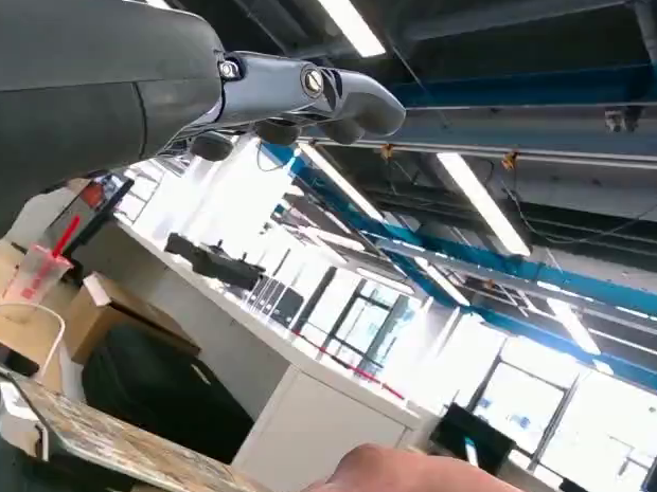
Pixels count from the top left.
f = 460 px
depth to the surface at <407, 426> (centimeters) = 44.4
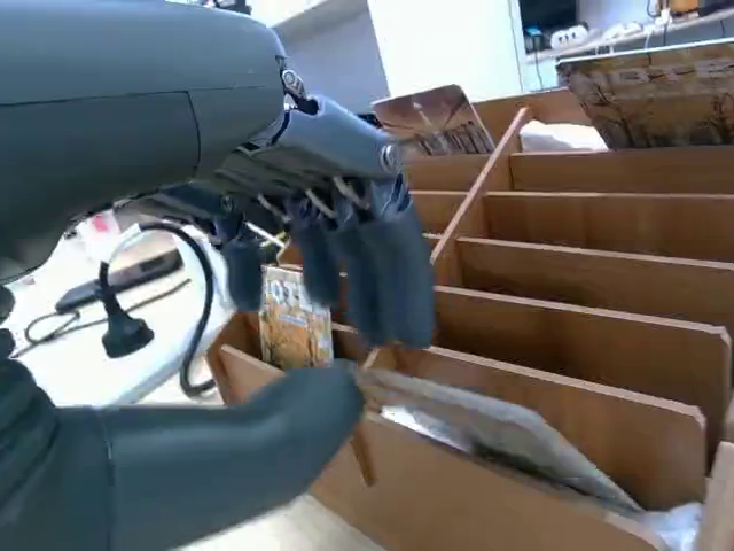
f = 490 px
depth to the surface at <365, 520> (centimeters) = 19.0
